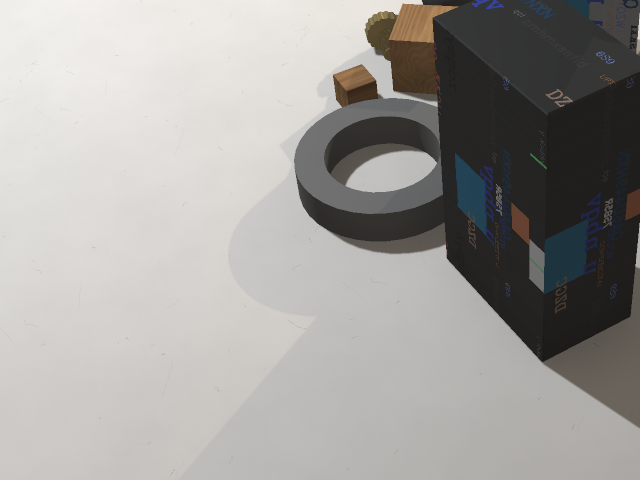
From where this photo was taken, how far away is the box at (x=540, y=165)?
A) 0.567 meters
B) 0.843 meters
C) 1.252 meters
A) 0.567 meters

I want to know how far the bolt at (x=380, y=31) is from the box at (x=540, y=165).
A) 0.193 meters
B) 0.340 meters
B) 0.340 meters

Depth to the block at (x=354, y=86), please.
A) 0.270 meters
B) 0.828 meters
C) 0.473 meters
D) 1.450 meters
B) 0.828 meters

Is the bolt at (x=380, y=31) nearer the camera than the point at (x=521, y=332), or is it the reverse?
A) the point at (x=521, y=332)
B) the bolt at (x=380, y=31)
A) the point at (x=521, y=332)

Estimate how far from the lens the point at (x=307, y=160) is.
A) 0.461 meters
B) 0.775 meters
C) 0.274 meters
B) 0.775 meters

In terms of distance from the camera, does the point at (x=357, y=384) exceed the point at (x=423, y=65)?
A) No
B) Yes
A) No

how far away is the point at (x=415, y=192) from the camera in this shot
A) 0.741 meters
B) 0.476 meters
A) 0.741 meters

